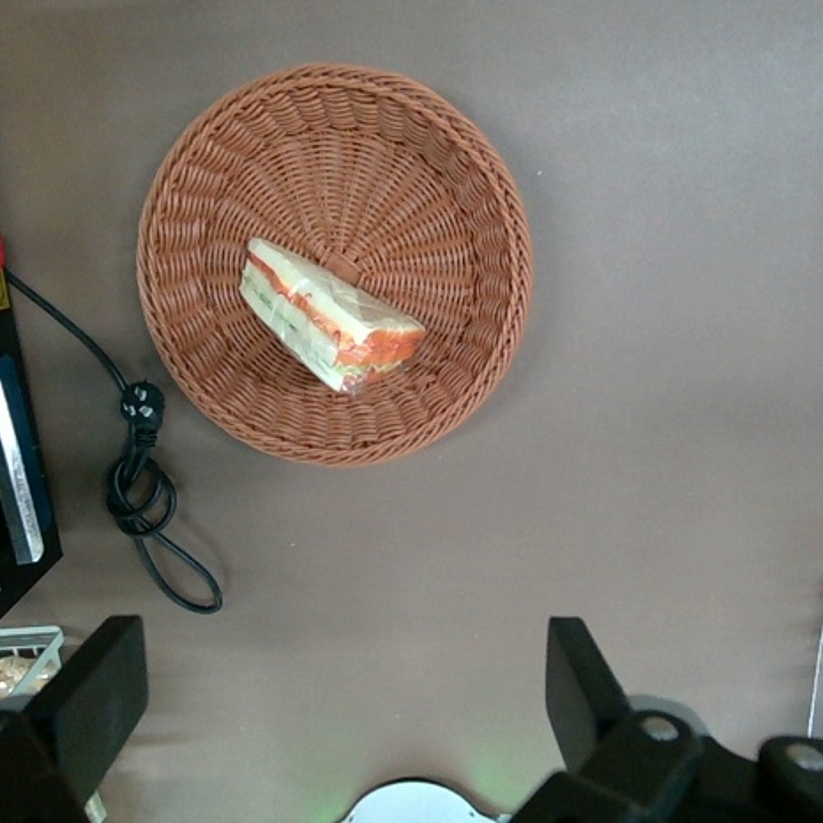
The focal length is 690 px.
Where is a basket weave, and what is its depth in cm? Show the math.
Position in the image: (345, 165)
Endpoints: (318, 461), (351, 65)
Size in pixels = √((351 − 318)² + (461 − 65)²) = 397 px
True size ≈ 28.9 cm
Distance from the camera = focal length × true size ÷ size in pixels = 690 × 28.9 ÷ 397 = 50.2 cm
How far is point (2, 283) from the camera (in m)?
0.541
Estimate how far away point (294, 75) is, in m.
0.467
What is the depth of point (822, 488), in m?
0.606
